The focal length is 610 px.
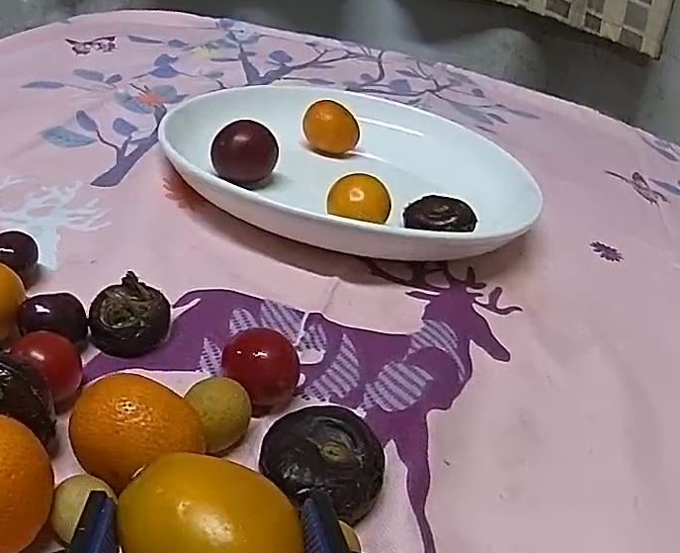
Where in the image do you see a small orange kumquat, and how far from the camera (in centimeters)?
(211, 545), 10.4 centimeters

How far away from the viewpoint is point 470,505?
0.683ft

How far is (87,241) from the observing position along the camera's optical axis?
1.000 feet

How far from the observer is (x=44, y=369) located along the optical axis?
0.197m

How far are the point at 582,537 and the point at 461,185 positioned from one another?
0.285 m

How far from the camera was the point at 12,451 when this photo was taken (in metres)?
0.146

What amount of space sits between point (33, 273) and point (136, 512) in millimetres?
206

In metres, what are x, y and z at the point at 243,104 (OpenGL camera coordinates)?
(-0.072, 0.137, -0.466)

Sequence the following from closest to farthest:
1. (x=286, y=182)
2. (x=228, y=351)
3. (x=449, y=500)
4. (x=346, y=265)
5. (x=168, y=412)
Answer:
(x=168, y=412)
(x=449, y=500)
(x=228, y=351)
(x=346, y=265)
(x=286, y=182)

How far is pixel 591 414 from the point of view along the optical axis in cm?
26.5

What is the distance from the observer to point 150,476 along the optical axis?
0.117 metres

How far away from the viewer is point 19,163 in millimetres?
374

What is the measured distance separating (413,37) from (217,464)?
1.152 meters

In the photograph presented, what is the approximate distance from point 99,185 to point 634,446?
0.335m

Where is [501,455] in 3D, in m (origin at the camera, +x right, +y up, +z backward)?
(0.067, -0.069, -0.233)

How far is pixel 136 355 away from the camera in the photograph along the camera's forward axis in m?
0.243

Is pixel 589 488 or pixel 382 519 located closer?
pixel 382 519

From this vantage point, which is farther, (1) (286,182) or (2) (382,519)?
(1) (286,182)
